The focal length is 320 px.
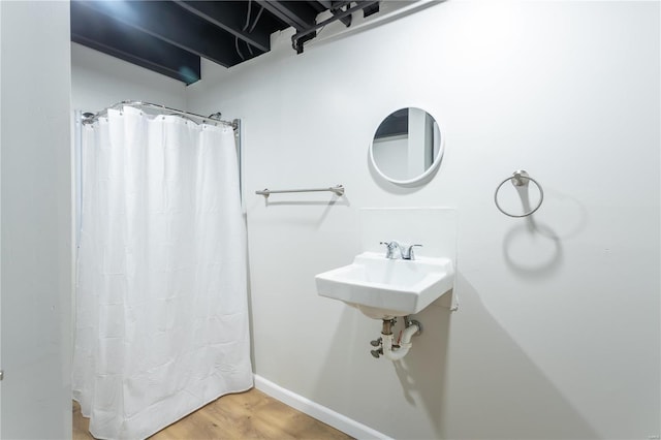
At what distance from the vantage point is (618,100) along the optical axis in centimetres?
113

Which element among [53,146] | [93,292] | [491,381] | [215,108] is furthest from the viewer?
[215,108]

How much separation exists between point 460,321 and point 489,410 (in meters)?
0.38

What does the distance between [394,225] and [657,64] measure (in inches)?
42.6

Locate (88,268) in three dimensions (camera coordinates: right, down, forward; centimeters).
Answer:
(-137, 27, 181)

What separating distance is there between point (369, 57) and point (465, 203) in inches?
35.6

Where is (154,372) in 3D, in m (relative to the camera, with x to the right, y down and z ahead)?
(-0.97, 0.84, 1.77)

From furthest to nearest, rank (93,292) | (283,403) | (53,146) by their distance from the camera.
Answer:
(283,403) → (93,292) → (53,146)

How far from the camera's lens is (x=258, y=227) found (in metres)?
2.17

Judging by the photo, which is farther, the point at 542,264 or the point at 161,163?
the point at 161,163

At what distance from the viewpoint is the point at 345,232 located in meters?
1.77

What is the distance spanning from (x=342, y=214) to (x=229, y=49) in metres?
1.44

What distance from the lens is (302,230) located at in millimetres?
1942

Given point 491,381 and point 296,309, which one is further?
point 296,309

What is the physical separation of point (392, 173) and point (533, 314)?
33.5 inches

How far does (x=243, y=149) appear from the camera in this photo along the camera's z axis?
87.7 inches

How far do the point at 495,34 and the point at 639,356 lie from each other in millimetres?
1325

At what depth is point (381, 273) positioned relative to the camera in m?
1.51

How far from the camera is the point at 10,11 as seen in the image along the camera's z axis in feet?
2.00

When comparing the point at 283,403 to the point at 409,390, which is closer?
the point at 409,390

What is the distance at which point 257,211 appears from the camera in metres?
2.17

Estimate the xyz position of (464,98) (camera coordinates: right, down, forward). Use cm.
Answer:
(59, -53, 141)

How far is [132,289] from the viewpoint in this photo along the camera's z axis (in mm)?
1690
